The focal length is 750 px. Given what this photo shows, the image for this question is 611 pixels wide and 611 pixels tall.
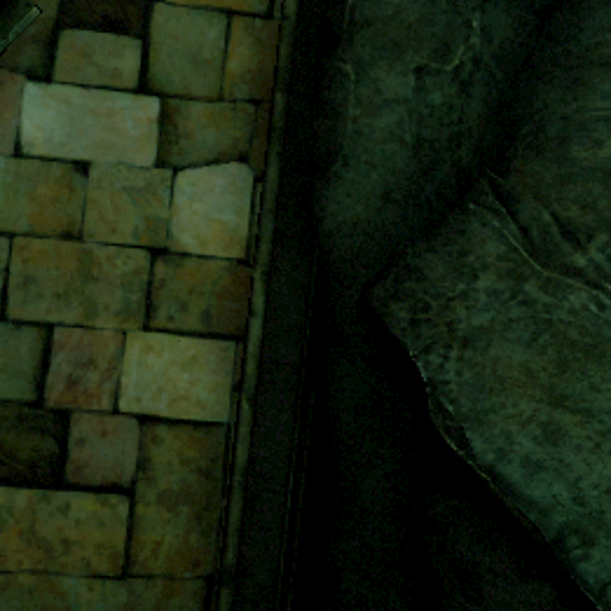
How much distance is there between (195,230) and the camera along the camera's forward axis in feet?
12.2

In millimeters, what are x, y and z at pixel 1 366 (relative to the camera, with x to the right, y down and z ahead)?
(-1510, 286, 3610)

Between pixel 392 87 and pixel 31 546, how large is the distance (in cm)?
287

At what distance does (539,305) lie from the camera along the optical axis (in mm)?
3428

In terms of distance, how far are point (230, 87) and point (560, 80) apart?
5.29ft

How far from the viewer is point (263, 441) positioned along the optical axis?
3897mm

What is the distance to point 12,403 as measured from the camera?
365 centimetres

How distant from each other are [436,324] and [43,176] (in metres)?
2.01

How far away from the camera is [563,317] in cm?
339

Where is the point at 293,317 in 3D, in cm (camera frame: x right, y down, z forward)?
(-8, 4, 385)

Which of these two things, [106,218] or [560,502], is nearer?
[560,502]

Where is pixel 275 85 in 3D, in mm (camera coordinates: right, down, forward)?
(-164, -1119, 3660)

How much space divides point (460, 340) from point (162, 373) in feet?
4.76

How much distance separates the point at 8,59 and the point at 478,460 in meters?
2.82

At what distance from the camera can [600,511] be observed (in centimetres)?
314

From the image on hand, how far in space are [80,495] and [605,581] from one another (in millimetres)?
2337

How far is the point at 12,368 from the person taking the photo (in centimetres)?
362

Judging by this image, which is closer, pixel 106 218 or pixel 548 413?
pixel 548 413

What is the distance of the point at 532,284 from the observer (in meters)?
3.47

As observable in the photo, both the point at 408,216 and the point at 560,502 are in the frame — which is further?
the point at 408,216

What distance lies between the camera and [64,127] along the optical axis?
139 inches
